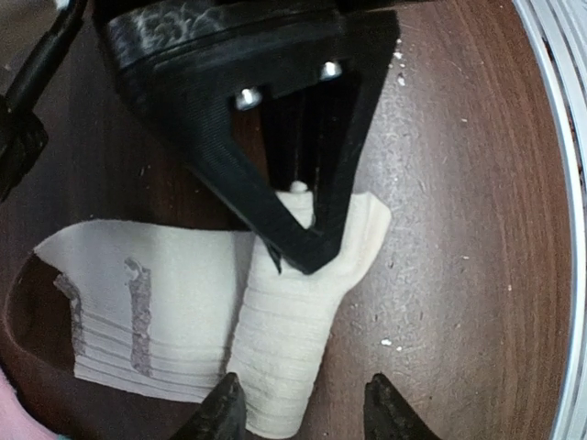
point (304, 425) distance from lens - 11.7 centimeters
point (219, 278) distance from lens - 11.2 centimeters
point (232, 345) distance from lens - 11.1 centimeters
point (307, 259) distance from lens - 9.6 centimeters
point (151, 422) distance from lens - 11.1 centimeters
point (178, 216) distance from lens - 11.5 centimeters
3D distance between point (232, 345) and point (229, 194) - 7.0 centimeters
